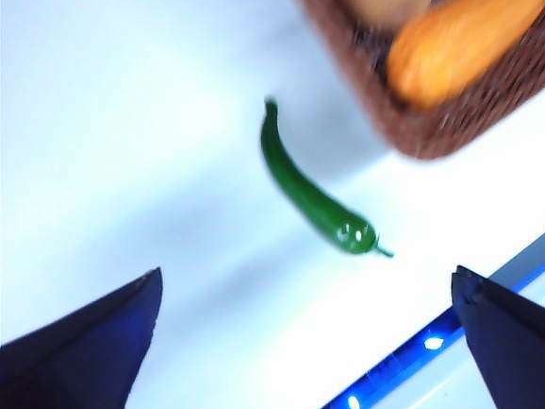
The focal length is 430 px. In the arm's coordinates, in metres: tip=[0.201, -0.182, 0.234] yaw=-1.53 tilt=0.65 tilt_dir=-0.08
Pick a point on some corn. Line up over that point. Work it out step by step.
Corn: pixel (468, 35)
Going straight down, the gripper lands at: (285, 306)
Gap right in the image ≈ 0.107 m
Gap up in the image ≈ 0.159 m
Image right, in the arm's axes = (cos(yaw), sin(yaw)) = (cos(-1.53), sin(-1.53)) = (0.041, -0.999)
Image up, in the arm's axes = (-sin(yaw), cos(yaw)) = (0.999, 0.041)
Move = gap right × image right + gap up × image up = 0.107 × (0.041, -0.999) + 0.159 × (0.999, 0.041) = (0.163, -0.100) m
New position = tip + move = (0.201, -0.182) + (0.163, -0.100) = (0.364, -0.282) m
Distance to move = √(0.163² + (-0.100)²) = 0.191 m
Lined up to begin with (within 0.02 m)? 0.191 ≥ 0.02, so no
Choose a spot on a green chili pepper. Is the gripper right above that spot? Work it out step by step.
Green chili pepper: pixel (310, 191)
Going straight down, the gripper lands at: (285, 306)
Gap right in the image ≈ 0.018 m
Gap up in the image ≈ 0.086 m
Image right, in the arm's axes = (cos(yaw), sin(yaw)) = (cos(-1.53), sin(-1.53)) = (0.041, -0.999)
Image up, in the arm's axes = (-sin(yaw), cos(yaw)) = (0.999, 0.041)
Move = gap right × image right + gap up × image up = 0.018 × (0.041, -0.999) + 0.086 × (0.999, 0.041) = (0.087, -0.014) m
New position = tip + move = (0.201, -0.182) + (0.087, -0.014) = (0.288, -0.196) m
Distance to move = √(0.087² + (-0.014)²) = 0.088 m
Lined up (within 0.02 m)? 0.088 ≥ 0.02, so no
